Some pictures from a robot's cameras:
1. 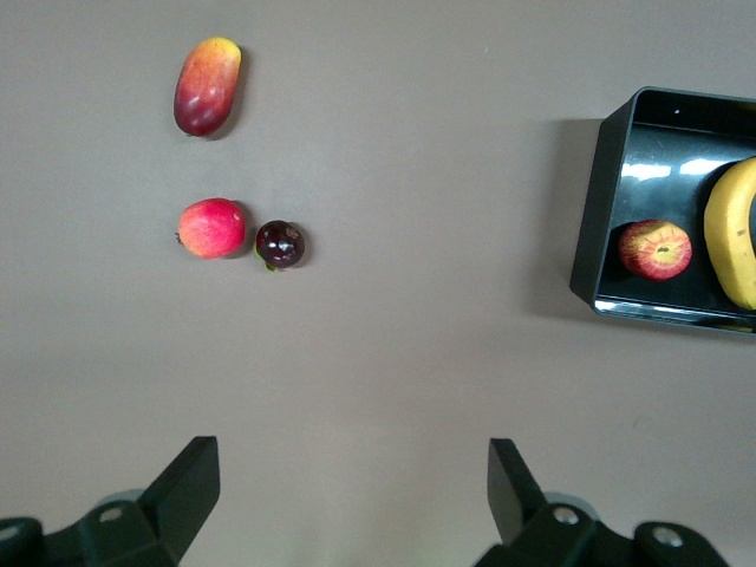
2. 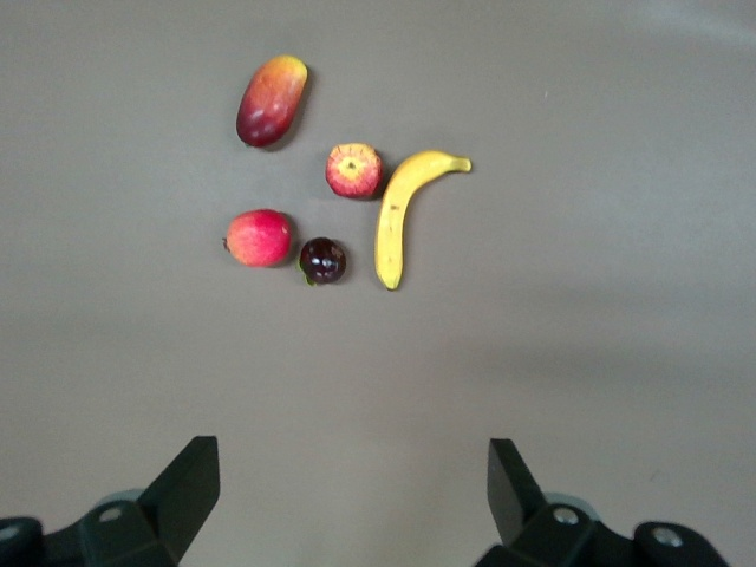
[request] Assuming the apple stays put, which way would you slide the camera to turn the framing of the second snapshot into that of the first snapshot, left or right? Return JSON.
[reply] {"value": "left"}
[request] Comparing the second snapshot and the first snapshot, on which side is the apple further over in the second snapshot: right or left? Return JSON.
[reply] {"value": "left"}
